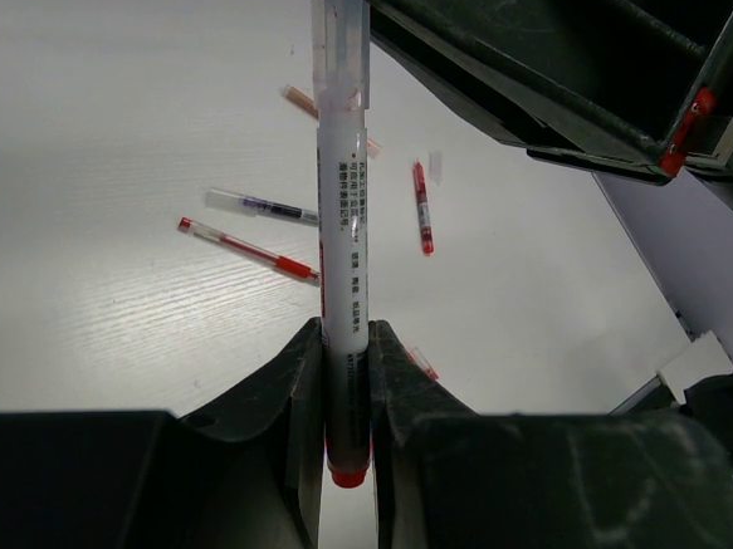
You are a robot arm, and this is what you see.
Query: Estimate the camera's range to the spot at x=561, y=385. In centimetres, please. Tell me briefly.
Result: The camera sees the spot at x=561, y=385 at a depth of 53.5 cm.
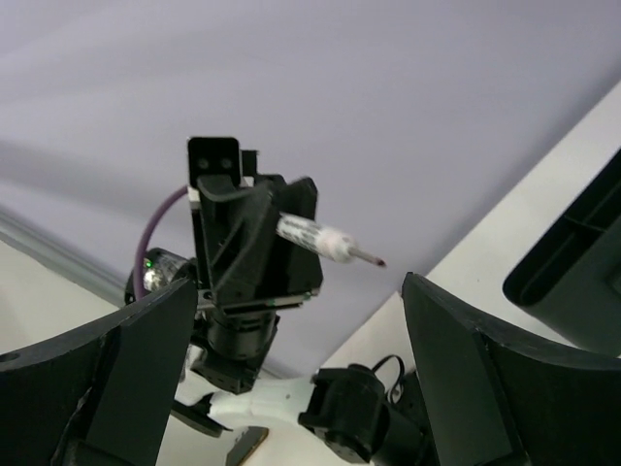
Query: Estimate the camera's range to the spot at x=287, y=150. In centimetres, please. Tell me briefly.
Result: The camera sees the spot at x=287, y=150 at a depth of 58.9 cm.
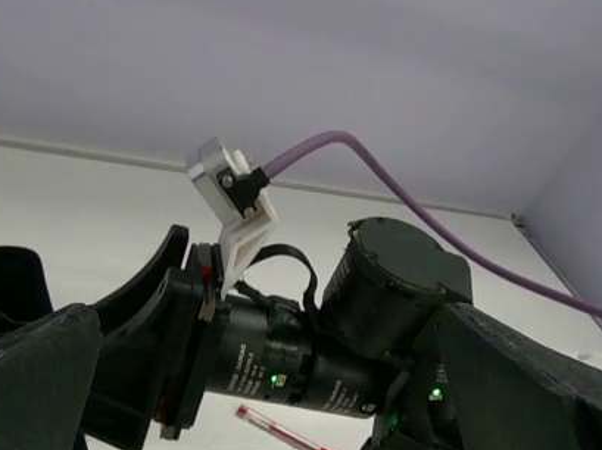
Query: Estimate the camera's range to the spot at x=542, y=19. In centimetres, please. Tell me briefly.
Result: The camera sees the spot at x=542, y=19 at a depth of 85.1 cm.
